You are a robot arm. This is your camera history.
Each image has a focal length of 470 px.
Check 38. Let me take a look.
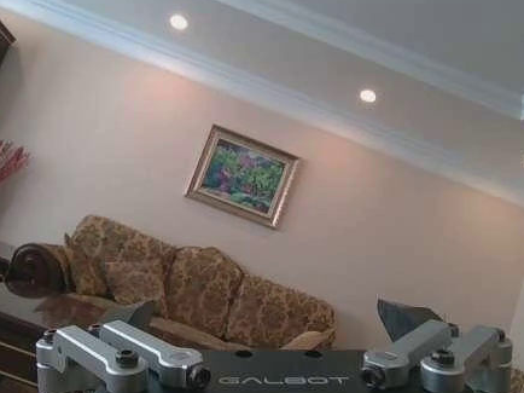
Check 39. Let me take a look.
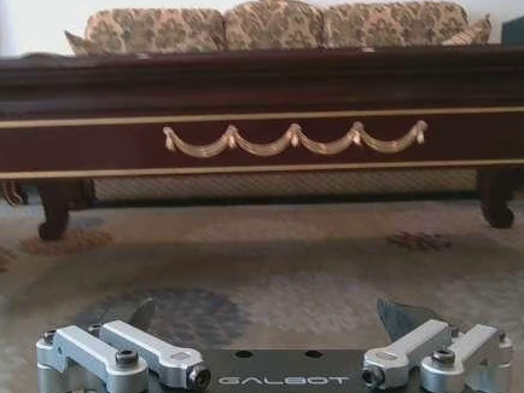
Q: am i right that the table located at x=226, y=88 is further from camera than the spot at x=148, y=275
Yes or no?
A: no
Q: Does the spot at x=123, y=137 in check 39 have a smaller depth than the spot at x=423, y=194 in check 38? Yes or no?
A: yes
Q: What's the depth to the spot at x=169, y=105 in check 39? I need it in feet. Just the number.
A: 2.7
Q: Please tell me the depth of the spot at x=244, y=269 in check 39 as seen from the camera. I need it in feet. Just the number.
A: 4.1
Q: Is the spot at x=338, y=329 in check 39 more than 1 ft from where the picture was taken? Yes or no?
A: yes
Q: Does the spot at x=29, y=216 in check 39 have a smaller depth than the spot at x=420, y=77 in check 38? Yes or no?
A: yes
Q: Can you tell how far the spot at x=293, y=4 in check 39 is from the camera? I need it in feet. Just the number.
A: 8.4
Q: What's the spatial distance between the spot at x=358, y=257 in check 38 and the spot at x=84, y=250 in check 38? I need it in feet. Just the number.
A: 7.2
